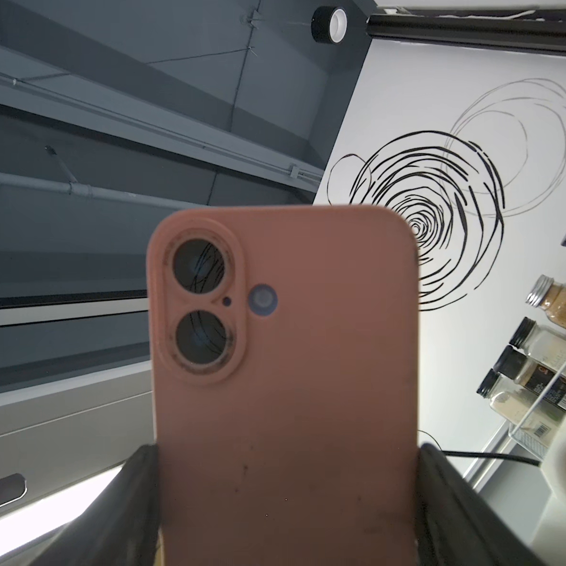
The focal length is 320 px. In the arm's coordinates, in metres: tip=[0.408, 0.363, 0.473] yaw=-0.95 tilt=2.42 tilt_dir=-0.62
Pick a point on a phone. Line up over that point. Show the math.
Phone: at (283, 390)
Where the gripper would land: (320, 505)
Error right in the picture ~ 0.003 m
Error up in the picture ~ -0.025 m, ignoring height (the point only appears above the landing spot because of the viewpoint)
Picture right, in the arm's axes = (cos(yaw), sin(yaw)) = (cos(-0.95), sin(-0.95)) = (0.582, -0.813)
Picture up, in the arm's axes = (-sin(yaw), cos(yaw)) = (0.813, 0.582)
Move = error right * picture right + error up * picture up = 0.003 * (0.582, -0.813) + (-0.025) * (0.813, 0.582) = (-0.019, -0.017) m
New position = tip + move = (0.408, 0.363) + (-0.019, -0.017) = (0.389, 0.346) m
Distance to move = sqrt((-0.019)**2 + (-0.017)**2) = 0.025 m
Lined up already (within 0.02 m)? 0.025 >= 0.02, so no
